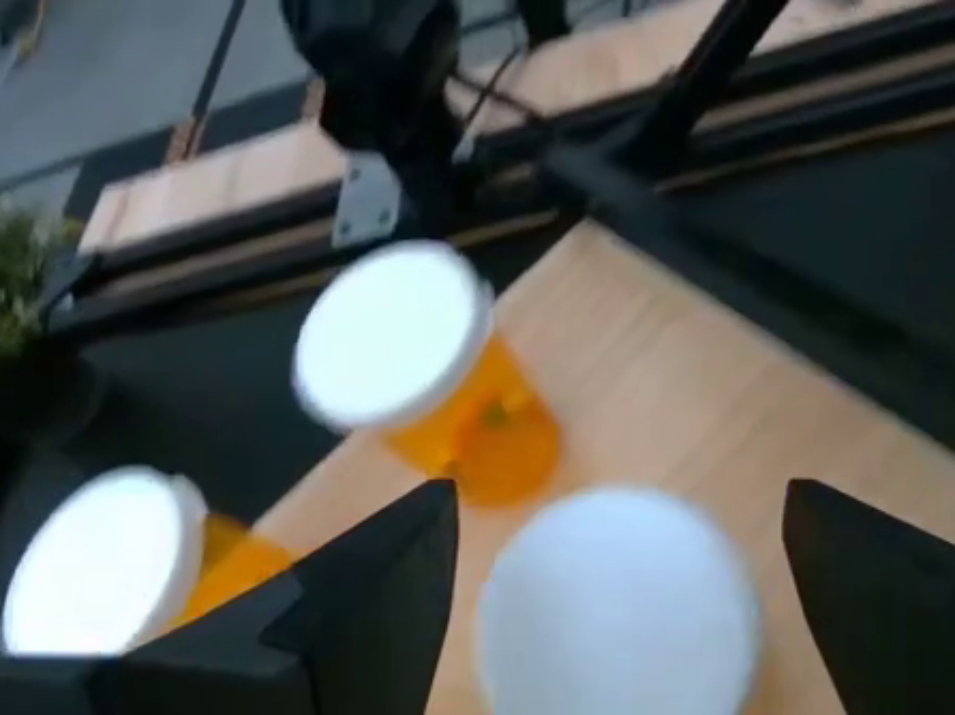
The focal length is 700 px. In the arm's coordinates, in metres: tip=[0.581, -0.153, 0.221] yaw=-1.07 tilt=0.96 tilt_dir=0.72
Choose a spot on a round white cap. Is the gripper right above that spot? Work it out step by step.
Round white cap: pixel (108, 570)
Going straight down, the gripper lands at: (635, 516)
Error right in the picture ≈ -0.112 m
Error up in the picture ≈ 0.003 m
Picture right, in the arm's axes = (cos(yaw), sin(yaw)) = (cos(-1.07), sin(-1.07)) = (0.480, -0.877)
Picture up, in the arm's axes = (-sin(yaw), cos(yaw)) = (0.877, 0.480)
Move = error right * picture right + error up * picture up = -0.112 * (0.480, -0.877) + 0.003 * (0.877, 0.480) = (-0.051, 0.100) m
Target = tip + move = (0.581, -0.153) + (-0.051, 0.100) = (0.530, -0.053) m
Length of the move = sqrt((-0.051)^2 + 0.100^2) = 0.112 m
Lined up (within 0.02 m)? 0.112 >= 0.02, so no
